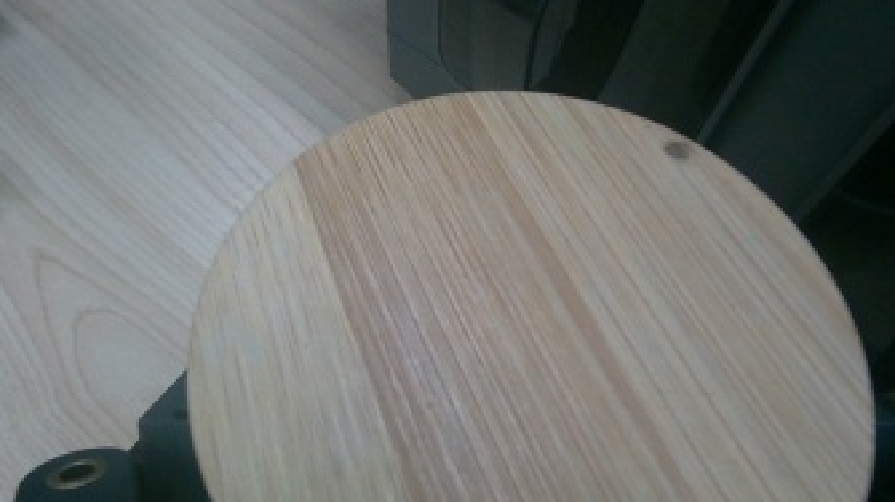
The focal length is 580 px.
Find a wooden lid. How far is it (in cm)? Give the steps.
Pixel: (527, 375)
Endpoints: (190, 362), (861, 357)
Span in pixels = sqrt((861 - 190)^2 + (362 - 357)^2) = 671 px
Actual span ≈ 7.6 cm
Distance = focal length * actual span / span in pixels = 580 * 7.6 / 671 = 6.6 cm
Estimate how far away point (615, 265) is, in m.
0.071
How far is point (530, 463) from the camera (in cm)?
6.0
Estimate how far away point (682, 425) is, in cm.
6.2
